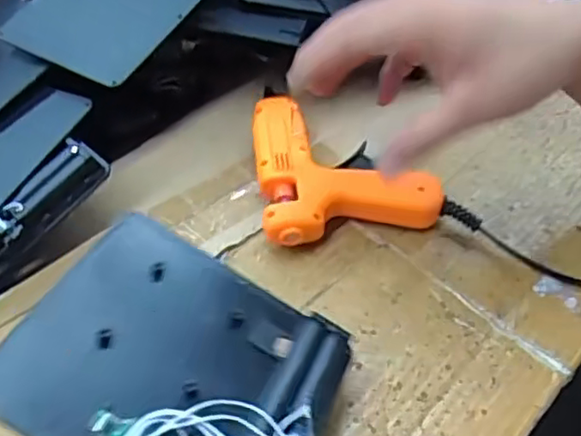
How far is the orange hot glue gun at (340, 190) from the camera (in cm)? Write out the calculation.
Edges: (256, 180), (439, 180)
True size ~ 12.1 cm
Size in pixels = 439 - 256 = 183 px
Focal length ~ 640 px
Depth = focal length * true size / size in pixels = 640 * 12.1 / 183 = 42.3 cm
